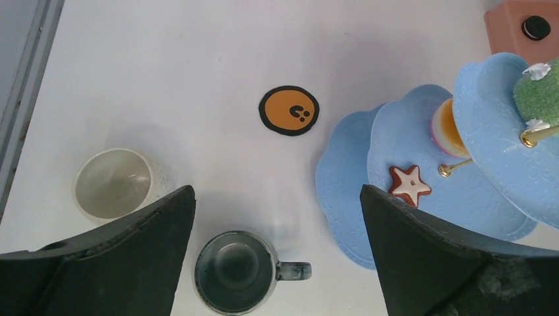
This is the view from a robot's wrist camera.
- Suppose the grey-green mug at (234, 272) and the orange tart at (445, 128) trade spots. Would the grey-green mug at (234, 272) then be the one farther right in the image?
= yes
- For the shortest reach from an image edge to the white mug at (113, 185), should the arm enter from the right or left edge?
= left
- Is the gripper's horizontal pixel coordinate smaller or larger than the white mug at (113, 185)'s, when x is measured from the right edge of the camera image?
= smaller
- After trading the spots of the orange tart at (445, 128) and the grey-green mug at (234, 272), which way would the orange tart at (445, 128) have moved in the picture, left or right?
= left
